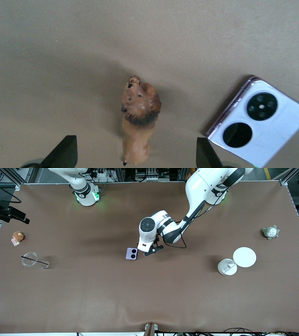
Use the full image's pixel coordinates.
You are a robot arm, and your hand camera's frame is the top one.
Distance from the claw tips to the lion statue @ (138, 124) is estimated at 1.0 in.
